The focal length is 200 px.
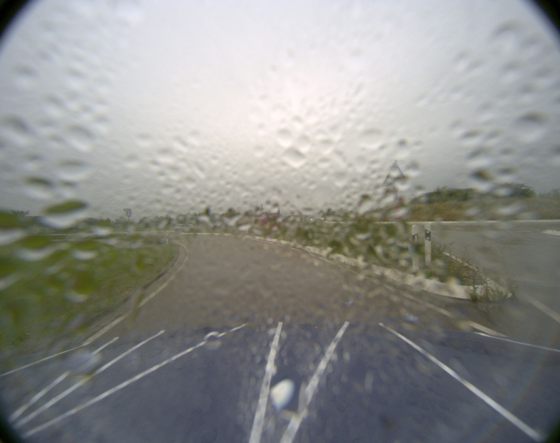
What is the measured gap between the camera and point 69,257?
37.5 ft

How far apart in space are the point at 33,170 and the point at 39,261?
35.2ft

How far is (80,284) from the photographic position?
6341 millimetres

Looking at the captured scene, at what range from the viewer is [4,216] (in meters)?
66.7

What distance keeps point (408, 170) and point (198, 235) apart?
25.9 meters

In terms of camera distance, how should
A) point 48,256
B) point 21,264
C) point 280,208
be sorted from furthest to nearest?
1. point 280,208
2. point 48,256
3. point 21,264

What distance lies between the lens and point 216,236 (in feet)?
73.5

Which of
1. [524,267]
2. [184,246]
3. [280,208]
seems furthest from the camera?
[280,208]

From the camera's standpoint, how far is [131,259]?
431 inches

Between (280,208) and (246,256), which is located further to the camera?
(280,208)

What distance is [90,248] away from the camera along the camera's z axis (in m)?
17.2

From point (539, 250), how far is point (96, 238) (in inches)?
1703

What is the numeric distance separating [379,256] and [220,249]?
10.1m

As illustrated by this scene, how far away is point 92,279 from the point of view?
6.97 metres

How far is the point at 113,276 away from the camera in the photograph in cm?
727

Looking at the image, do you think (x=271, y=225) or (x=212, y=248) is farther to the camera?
(x=271, y=225)

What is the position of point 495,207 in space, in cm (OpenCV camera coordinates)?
(2100, -157, 1929)

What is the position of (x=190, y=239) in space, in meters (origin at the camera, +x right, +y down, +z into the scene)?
(-10.04, 1.77, 21.89)

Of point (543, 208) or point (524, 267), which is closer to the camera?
point (524, 267)

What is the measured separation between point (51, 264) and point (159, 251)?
190 inches

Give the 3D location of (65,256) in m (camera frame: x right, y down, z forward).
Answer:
(-13.04, 1.96, 11.90)

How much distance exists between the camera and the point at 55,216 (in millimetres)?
3422

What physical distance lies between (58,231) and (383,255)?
23.6 feet
